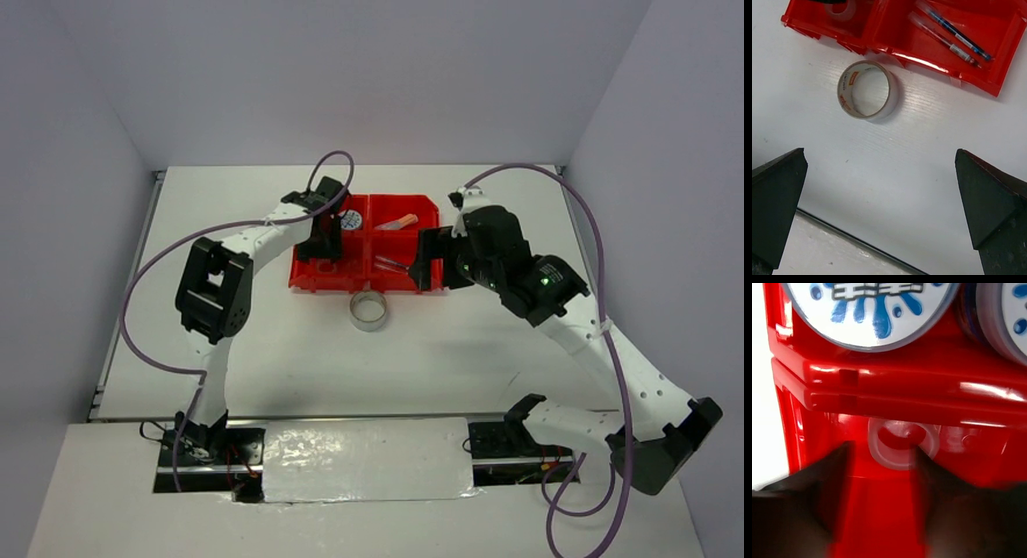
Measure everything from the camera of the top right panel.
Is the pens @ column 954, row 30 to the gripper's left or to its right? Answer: Right
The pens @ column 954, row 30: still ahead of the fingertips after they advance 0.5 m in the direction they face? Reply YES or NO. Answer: NO
